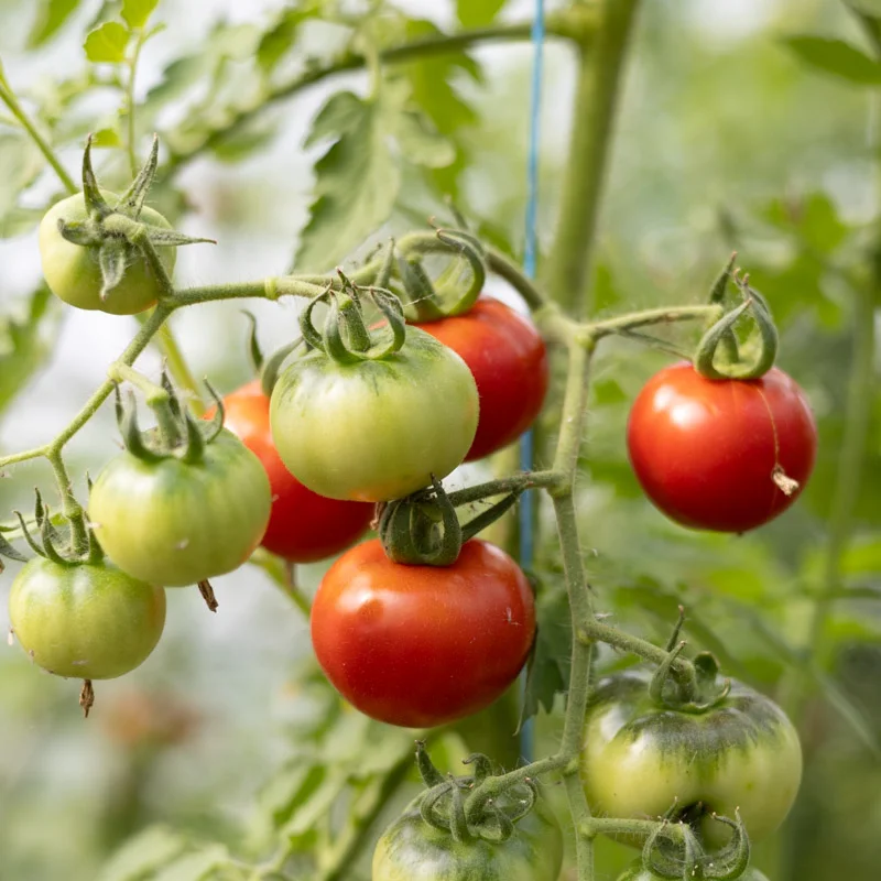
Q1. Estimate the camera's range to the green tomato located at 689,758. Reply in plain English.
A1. Looks like 47.7 cm.

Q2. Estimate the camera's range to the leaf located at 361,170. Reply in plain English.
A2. Looks like 59.4 cm.

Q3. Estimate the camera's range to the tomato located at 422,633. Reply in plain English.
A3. Looks like 48.2 cm.

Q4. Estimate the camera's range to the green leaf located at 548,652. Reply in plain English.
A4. Looks like 52.6 cm.

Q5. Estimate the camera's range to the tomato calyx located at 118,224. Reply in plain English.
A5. Looks like 44.6 cm.

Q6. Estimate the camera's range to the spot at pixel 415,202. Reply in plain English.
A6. Looks like 66.9 cm.

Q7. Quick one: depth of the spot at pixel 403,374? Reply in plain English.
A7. Around 44.3 cm.

